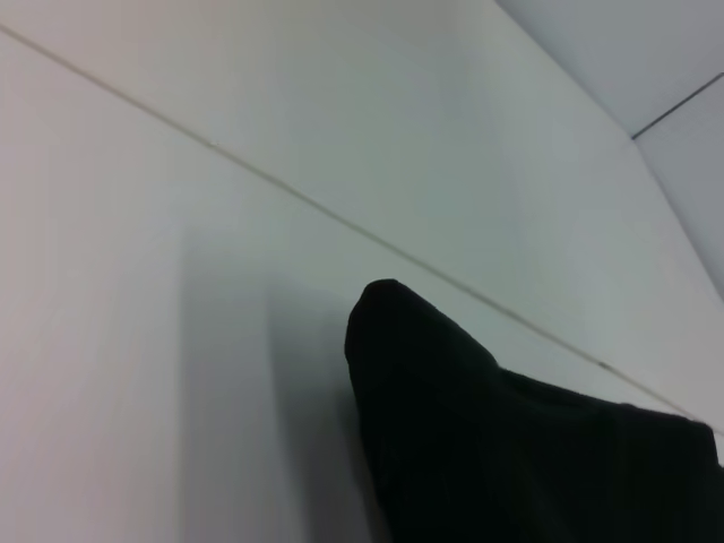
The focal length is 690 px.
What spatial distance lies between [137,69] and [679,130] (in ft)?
2.973

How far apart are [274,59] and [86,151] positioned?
16.1 cm

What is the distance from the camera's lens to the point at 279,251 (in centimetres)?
27.9

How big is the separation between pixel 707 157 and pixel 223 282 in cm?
89.7

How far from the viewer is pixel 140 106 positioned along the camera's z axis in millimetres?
269

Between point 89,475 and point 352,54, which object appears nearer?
point 89,475

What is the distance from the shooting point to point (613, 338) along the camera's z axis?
515 millimetres

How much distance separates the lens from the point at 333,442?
24.1cm

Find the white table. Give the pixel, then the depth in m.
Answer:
(148, 339), 0.208 m

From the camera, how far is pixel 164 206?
0.246m

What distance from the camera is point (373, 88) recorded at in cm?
44.7

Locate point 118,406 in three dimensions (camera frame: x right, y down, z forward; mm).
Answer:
(-64, 36, 189)

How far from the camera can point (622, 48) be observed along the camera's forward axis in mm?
929

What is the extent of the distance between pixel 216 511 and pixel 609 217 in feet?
1.970

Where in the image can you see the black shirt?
(475, 441)

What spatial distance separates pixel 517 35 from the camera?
0.859 meters

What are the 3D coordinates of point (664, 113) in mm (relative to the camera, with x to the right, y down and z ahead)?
(447, -234, 1003)

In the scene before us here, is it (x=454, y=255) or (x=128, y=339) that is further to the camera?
(x=454, y=255)

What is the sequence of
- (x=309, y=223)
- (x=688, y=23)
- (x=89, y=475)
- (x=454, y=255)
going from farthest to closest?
(x=688, y=23), (x=454, y=255), (x=309, y=223), (x=89, y=475)
